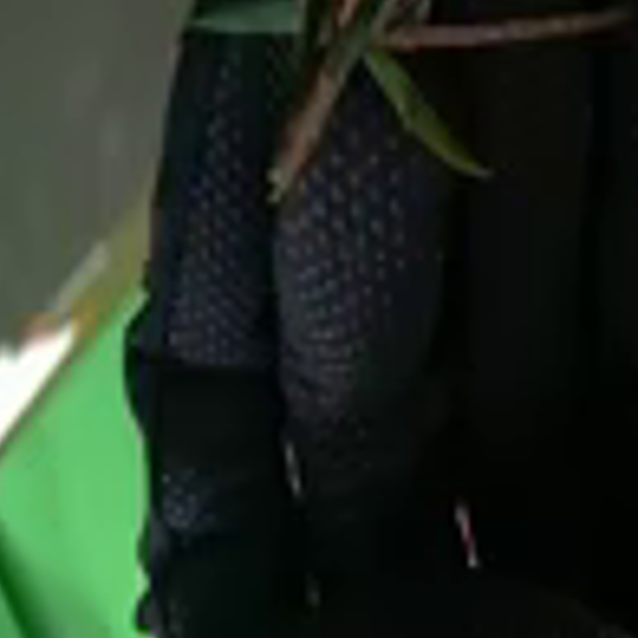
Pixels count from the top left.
(1) Need depth of point (61, 250) from the camera. Give it in centimeters. Number only.
Solution: 28.2
(2) From where the camera stands, is point (9, 100) or point (48, 634) closer?
Solution: point (9, 100)
(3) From the camera, how far is point (22, 537) (centimeters)? Number only.
Solution: 144.8
(4) Distance from camera to point (107, 192): does it exceed 60 cm? Reply YES or NO.
Solution: NO
(5) What's the distance from my viewpoint to point (107, 432) (centimeters)? Number only.
Solution: 142.0
(6) please estimate depth for point (107, 172)
Give it in centimeters. Number only.
Solution: 27.0
